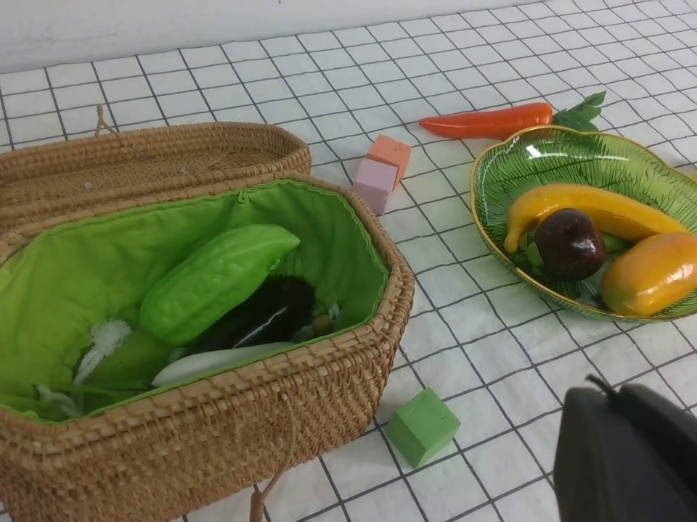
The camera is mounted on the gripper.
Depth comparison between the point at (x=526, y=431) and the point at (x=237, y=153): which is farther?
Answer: point at (x=237, y=153)
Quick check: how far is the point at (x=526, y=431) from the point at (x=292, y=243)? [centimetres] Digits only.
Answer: 22.8
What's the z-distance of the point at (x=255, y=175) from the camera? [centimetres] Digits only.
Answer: 48.0
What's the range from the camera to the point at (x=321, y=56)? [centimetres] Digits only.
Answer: 81.0
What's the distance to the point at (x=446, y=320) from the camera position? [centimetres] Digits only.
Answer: 55.8
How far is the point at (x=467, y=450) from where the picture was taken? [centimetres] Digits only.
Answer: 48.1
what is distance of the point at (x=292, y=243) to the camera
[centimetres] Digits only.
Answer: 46.1
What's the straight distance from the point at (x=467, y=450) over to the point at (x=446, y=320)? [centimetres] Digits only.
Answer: 11.8
